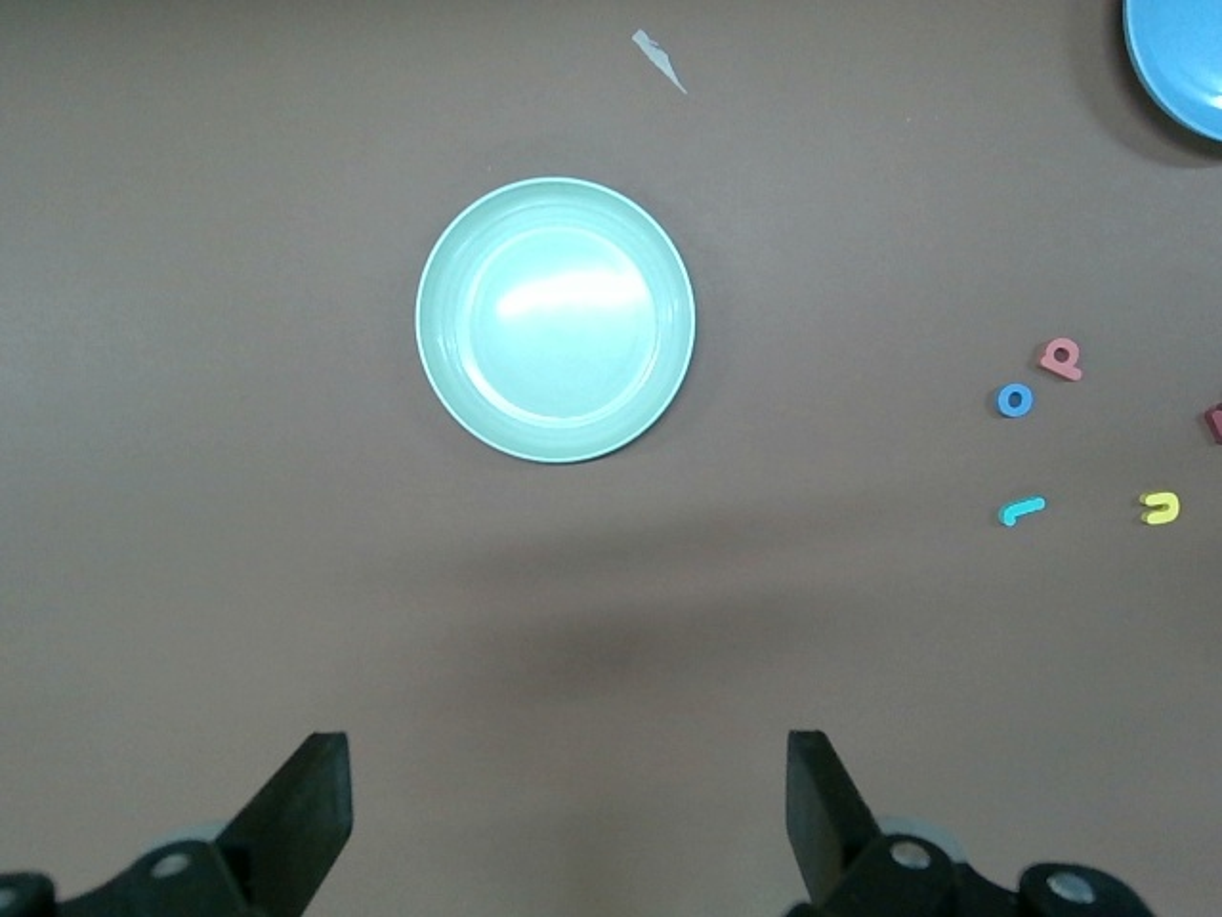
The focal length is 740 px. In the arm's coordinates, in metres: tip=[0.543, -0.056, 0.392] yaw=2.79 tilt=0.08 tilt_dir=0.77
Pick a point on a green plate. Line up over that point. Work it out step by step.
Green plate: at (554, 300)
Spot straight below the gripper: (621, 466)
Error right in the image ≈ -0.046 m
Error up in the image ≈ 0.123 m
Image right, in the arm's axes = (cos(yaw), sin(yaw)) = (cos(2.79), sin(2.79)) = (-0.939, 0.344)
Image up, in the arm's axes = (-sin(yaw), cos(yaw)) = (-0.344, -0.939)
Move = error right × image right + error up × image up = -0.046 × (-0.939, 0.344) + 0.123 × (-0.344, -0.939) = (0.001, -0.131) m
Goal = tip + move = (0.543, -0.056) + (0.001, -0.131) = (0.544, -0.187) m
Length of the move = √(0.001² + (-0.131)²) = 0.131 m
Lined up already (within 0.02 m)? 0.131 ≥ 0.02, so no
